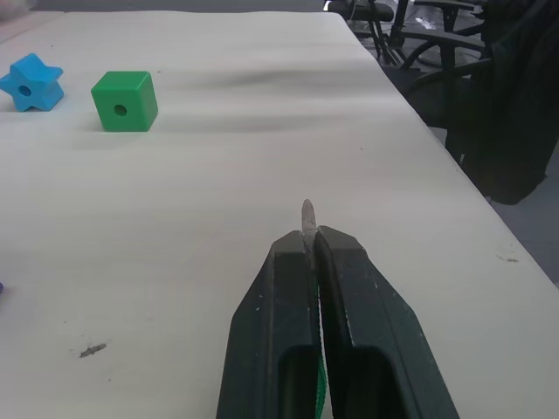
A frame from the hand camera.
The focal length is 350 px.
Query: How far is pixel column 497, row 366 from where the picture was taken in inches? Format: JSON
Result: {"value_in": 4.2}
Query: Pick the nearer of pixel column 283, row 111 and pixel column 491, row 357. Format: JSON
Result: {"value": "pixel column 491, row 357"}
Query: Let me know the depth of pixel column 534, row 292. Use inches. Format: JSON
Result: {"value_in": 5.1}
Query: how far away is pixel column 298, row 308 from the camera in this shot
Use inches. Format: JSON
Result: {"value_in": 2.5}
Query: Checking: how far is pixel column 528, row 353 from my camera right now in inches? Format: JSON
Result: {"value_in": 4.4}
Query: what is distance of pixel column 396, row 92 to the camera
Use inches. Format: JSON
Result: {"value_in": 11.1}
